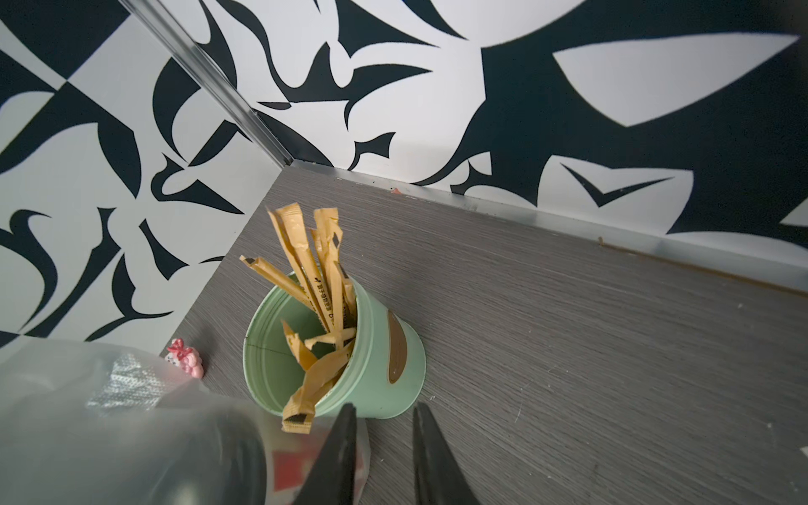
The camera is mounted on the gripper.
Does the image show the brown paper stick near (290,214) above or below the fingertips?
In the image, the brown paper stick near (290,214) is above the fingertips.
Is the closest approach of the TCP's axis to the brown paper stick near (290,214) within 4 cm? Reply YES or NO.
NO.
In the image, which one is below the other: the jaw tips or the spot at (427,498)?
The spot at (427,498) appears below the jaw tips in the image.
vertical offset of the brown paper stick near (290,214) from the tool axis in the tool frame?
It's 2.8 cm up in the gripper's frame.
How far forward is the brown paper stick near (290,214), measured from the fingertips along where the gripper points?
Roughly 11.0 cm ahead of the tips.
